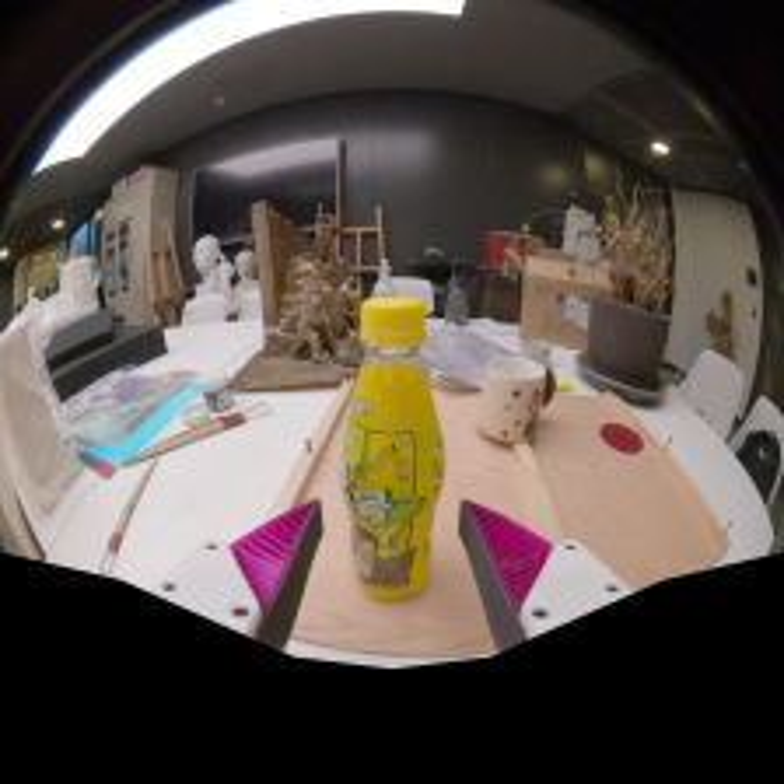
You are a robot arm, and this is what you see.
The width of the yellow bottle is 5 cm.
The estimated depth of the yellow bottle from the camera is 14 cm.
